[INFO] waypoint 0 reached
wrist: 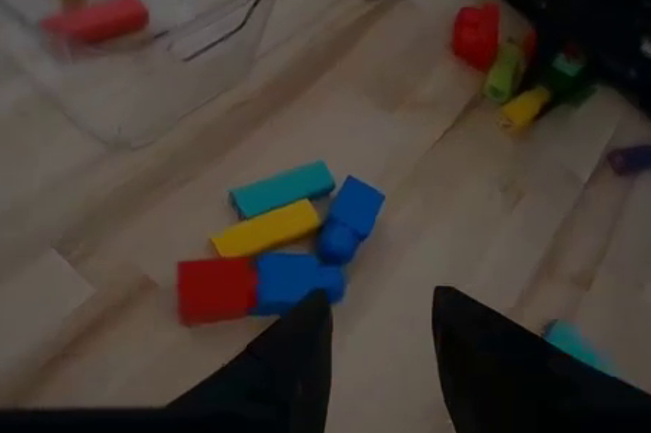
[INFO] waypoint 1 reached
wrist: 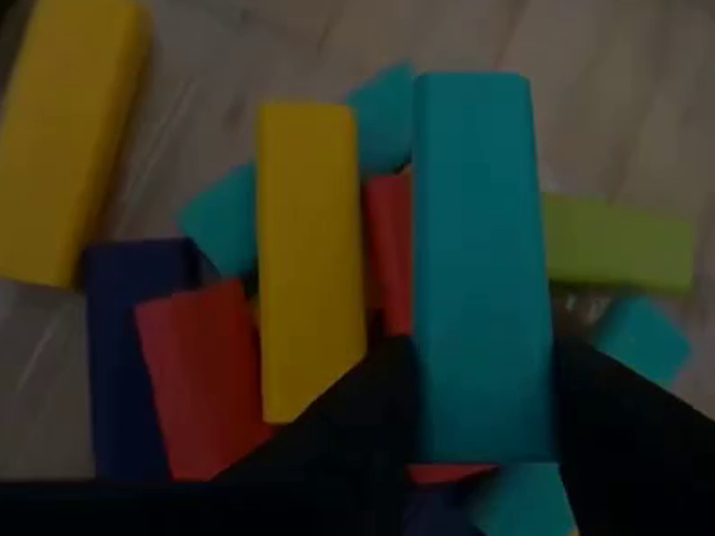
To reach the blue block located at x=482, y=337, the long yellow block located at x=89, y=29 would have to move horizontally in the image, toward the right.
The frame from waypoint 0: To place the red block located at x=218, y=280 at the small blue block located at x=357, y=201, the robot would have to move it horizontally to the right in the image.
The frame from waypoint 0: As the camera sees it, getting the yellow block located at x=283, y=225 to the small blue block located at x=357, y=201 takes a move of 2.0 in right, 0.7 in up and 0.3 in forward.
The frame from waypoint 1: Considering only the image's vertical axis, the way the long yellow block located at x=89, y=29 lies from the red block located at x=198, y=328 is up.
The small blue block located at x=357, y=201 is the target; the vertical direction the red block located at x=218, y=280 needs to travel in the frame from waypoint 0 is up.
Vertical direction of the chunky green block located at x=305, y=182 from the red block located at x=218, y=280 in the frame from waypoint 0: up
